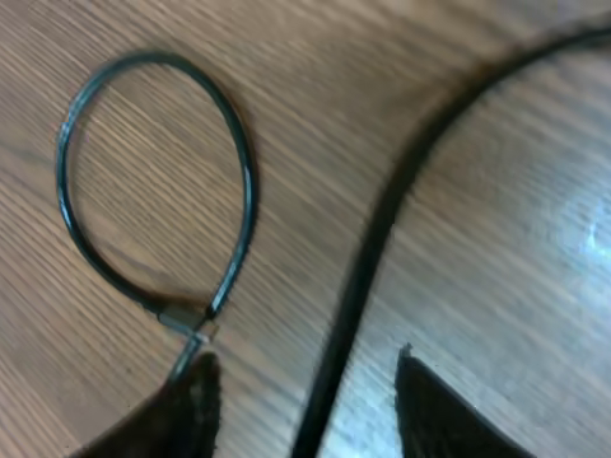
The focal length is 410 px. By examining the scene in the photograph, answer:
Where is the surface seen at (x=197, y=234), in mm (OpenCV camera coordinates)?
(-46, 2, 179)

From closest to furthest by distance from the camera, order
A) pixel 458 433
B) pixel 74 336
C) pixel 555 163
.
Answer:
pixel 458 433 < pixel 555 163 < pixel 74 336

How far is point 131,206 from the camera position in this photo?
7.59 inches

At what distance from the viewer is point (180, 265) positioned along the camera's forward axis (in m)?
0.18

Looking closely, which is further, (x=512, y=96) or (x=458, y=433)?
(x=512, y=96)

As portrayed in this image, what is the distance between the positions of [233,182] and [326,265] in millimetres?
51

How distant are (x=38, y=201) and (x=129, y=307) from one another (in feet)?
0.26

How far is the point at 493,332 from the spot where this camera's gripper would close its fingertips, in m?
0.07

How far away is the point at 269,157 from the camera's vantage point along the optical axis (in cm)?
16.0

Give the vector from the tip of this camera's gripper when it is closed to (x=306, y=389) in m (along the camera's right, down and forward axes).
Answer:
(-0.001, 0.031, 0.070)

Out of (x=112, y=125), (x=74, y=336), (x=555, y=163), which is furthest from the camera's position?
(x=74, y=336)

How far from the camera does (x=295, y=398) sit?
167 mm

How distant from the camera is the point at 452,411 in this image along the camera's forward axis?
6.6cm

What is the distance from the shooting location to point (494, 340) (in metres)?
0.13

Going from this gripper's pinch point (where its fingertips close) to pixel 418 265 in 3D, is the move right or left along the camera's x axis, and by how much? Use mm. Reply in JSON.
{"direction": "right", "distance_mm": 38}

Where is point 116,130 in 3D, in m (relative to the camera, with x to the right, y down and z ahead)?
(-0.087, -0.045, 0.191)

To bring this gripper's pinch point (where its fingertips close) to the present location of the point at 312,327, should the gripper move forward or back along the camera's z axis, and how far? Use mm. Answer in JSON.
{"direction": "forward", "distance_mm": 66}

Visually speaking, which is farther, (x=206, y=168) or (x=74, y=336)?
(x=74, y=336)

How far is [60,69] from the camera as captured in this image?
0.20 m

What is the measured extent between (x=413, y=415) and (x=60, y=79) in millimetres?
216

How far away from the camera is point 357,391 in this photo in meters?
0.16

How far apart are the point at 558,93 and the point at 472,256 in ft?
0.18

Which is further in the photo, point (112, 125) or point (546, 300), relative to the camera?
point (112, 125)

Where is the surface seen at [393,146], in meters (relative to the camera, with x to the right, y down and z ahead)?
(0.030, -0.028, 0.140)

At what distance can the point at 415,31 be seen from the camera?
133 millimetres

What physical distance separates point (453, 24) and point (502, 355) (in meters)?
0.11

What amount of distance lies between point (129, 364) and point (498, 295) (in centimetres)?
17.3
